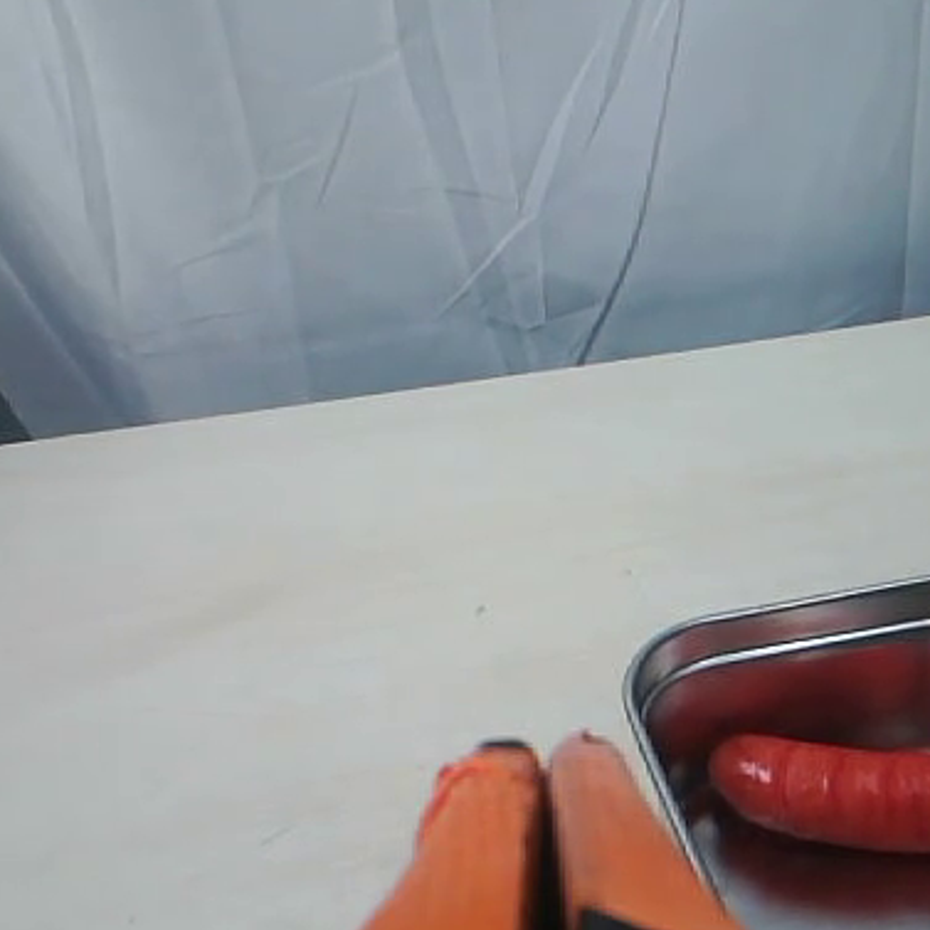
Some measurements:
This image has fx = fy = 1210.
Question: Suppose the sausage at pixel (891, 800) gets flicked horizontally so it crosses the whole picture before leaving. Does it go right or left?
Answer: left

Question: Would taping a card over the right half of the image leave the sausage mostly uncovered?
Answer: no

